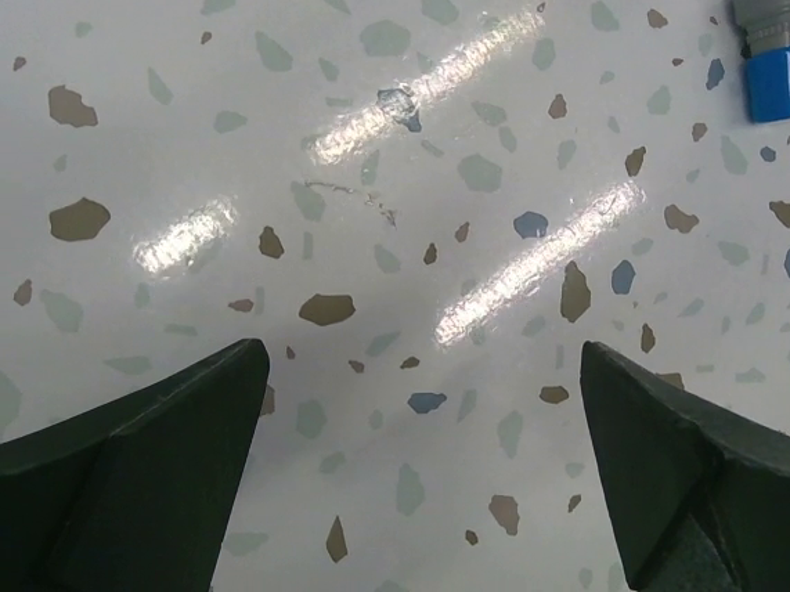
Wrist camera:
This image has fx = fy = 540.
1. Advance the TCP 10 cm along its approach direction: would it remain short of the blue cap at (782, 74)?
yes
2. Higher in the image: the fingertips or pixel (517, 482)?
the fingertips
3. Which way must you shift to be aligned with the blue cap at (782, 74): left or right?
right
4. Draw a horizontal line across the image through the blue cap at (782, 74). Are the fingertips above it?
no
